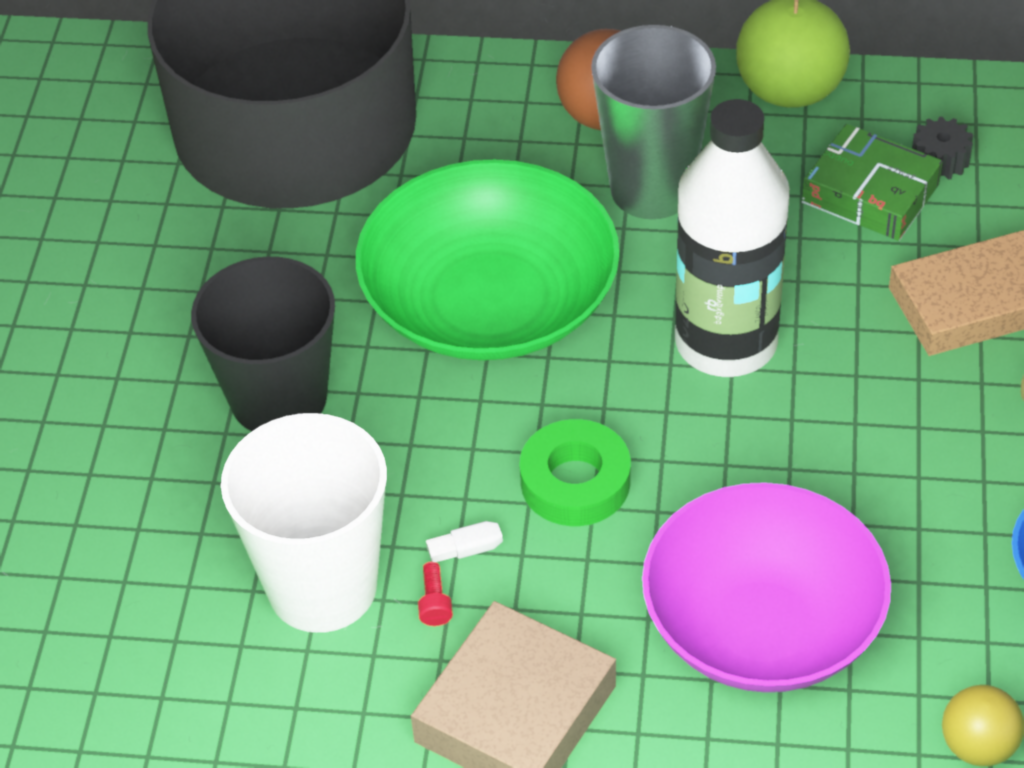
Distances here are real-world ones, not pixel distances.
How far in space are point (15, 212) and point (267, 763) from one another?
463mm

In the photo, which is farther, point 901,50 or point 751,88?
point 901,50

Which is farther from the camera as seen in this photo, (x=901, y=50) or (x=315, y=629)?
(x=901, y=50)

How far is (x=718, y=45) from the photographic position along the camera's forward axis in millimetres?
1970

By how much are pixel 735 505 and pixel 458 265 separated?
27.2 cm

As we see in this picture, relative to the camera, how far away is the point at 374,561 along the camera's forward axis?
1.301 meters

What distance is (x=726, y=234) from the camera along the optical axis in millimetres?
1339

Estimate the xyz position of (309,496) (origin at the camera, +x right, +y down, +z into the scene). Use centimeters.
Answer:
(-11.4, 6.4, 133.3)

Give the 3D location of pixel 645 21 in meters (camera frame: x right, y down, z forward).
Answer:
(0.111, -0.301, 1.958)

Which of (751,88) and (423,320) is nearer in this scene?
(423,320)

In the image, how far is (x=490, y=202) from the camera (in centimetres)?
150.9

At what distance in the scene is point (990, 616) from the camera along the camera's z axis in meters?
1.314

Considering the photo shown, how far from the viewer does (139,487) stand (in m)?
1.395

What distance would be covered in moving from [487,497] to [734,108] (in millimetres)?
268

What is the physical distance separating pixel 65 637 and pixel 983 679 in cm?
51.1

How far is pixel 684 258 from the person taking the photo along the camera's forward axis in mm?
1378

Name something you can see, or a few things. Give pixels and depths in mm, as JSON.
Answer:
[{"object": "bolt", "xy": [433, 598], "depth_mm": 1313}]

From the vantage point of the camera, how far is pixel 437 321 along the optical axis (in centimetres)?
146.5
